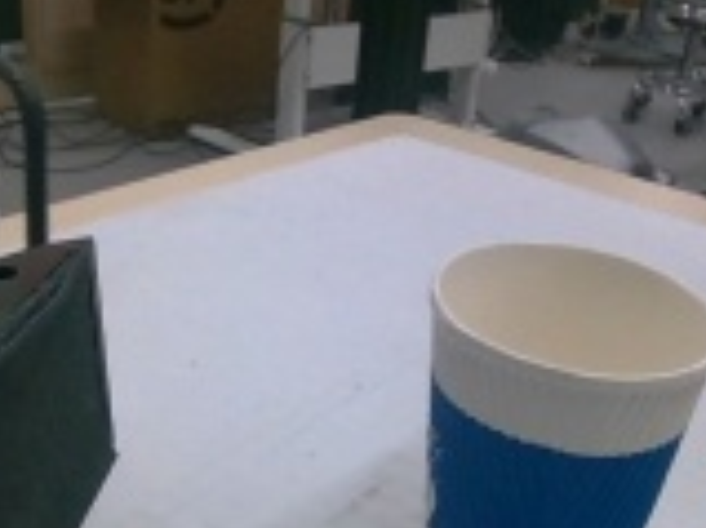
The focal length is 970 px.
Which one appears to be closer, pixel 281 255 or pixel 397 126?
pixel 281 255

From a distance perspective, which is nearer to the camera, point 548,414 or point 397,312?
point 548,414

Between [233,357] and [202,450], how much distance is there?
6.6cm

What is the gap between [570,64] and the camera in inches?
164.82

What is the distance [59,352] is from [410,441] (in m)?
0.268

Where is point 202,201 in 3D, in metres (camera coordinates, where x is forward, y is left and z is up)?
(0.545, 0.084, 0.035)

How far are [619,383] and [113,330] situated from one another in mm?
248

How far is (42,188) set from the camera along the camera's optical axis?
0.912ft

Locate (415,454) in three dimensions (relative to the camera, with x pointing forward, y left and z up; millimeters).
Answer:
(340, -22, -68)

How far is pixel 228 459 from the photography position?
0.329 metres

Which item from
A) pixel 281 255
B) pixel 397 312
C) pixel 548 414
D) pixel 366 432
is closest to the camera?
pixel 548 414

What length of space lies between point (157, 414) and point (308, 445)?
0.057 meters

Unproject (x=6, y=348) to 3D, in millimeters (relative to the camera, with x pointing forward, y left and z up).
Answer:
(80, 29, -7)

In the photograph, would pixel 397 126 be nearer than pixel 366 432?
No

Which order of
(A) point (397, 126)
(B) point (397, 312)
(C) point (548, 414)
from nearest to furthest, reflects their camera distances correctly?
(C) point (548, 414) < (B) point (397, 312) < (A) point (397, 126)

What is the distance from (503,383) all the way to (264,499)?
0.389 ft

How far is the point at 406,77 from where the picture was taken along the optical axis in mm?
1505

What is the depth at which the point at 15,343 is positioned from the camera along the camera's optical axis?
81 mm

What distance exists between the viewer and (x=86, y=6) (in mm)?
2908

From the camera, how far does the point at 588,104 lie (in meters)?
3.530

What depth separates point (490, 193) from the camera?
0.601 m

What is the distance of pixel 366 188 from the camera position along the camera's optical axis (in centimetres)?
59.3

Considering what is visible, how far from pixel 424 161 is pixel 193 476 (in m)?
0.377
